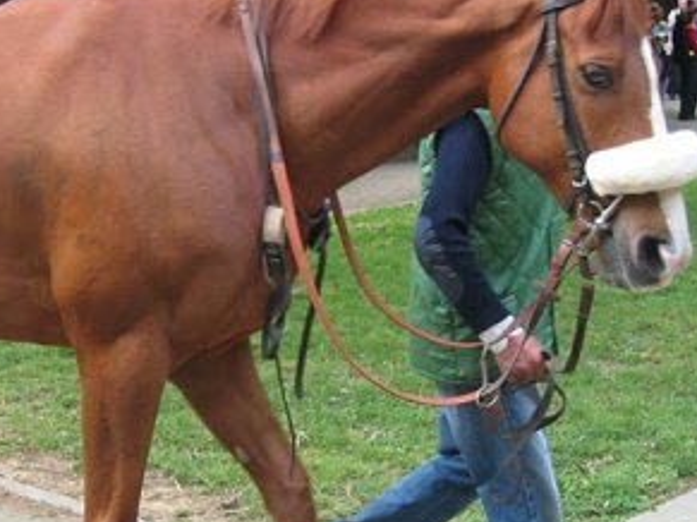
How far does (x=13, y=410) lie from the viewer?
255 inches

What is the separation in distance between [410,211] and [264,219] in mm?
9849

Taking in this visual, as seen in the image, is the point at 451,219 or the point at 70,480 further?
the point at 70,480

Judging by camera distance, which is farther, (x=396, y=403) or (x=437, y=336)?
(x=396, y=403)

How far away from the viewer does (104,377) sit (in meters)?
3.20

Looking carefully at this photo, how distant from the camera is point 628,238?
302 centimetres

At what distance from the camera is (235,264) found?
3174 mm

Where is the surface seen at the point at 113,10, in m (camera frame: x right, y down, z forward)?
(-0.55, -0.59, 3.32)

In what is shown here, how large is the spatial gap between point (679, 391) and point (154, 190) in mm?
4356

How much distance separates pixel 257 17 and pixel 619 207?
36.0 inches

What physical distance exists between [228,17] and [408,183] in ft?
41.1

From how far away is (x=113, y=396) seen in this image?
10.5ft

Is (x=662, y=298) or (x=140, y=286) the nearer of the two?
(x=140, y=286)

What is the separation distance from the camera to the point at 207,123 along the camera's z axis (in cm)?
319

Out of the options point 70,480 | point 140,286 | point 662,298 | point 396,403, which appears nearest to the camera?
point 140,286

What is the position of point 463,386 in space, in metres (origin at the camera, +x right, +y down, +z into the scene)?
(0.29, 0.32, 3.73)

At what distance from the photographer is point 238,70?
3.24 meters

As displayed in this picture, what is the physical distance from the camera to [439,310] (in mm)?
3773

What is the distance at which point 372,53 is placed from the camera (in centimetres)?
324

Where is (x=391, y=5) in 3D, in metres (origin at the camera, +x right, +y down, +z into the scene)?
(0.09, -0.57, 3.23)

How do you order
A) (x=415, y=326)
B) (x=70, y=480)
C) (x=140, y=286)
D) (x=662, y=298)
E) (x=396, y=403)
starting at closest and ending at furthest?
1. (x=140, y=286)
2. (x=415, y=326)
3. (x=70, y=480)
4. (x=396, y=403)
5. (x=662, y=298)

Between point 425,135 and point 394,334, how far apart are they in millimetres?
4506

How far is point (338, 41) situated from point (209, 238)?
1.78 feet
